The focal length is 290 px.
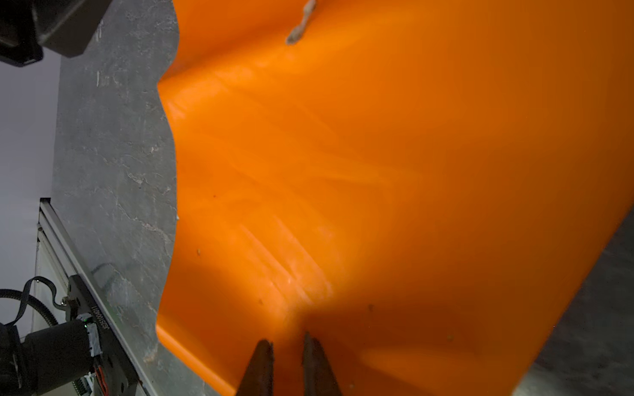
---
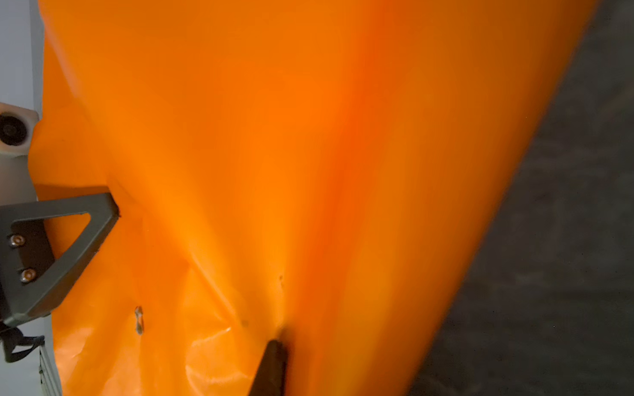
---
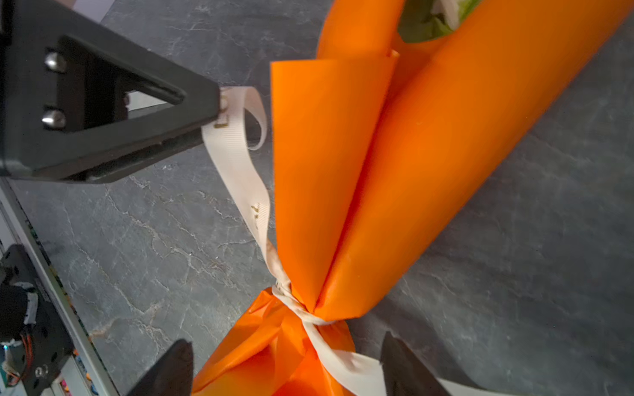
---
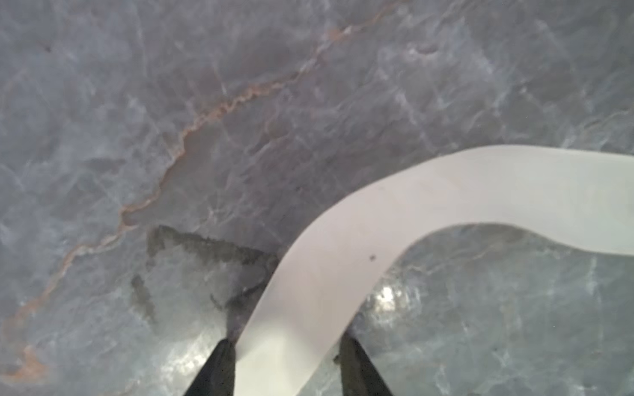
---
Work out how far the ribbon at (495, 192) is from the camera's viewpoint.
Roughly 0.088 m.
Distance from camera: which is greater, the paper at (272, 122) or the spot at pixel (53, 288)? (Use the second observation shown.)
The spot at pixel (53, 288).
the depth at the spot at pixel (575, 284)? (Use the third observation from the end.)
Roughly 0.058 m.
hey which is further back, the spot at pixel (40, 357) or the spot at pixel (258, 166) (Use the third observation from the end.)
The spot at pixel (40, 357).
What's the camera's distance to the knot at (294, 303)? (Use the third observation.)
Roughly 0.190 m.
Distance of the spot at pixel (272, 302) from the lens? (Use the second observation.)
Roughly 0.090 m.
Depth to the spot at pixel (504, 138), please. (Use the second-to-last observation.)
Roughly 0.171 m.
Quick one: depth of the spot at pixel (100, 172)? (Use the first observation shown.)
Roughly 0.325 m.
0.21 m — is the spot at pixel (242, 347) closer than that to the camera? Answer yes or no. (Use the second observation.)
Yes.
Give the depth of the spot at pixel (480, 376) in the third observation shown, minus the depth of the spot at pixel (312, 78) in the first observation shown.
0.124 m.
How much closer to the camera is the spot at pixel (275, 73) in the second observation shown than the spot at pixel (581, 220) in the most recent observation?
0.022 m.
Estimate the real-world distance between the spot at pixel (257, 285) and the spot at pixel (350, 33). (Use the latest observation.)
Roughly 0.073 m.
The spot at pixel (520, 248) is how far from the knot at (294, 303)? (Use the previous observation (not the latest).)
Roughly 0.163 m.
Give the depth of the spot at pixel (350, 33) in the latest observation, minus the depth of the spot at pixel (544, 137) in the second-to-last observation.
-0.159 m.
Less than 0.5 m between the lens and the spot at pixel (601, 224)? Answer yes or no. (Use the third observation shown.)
Yes.
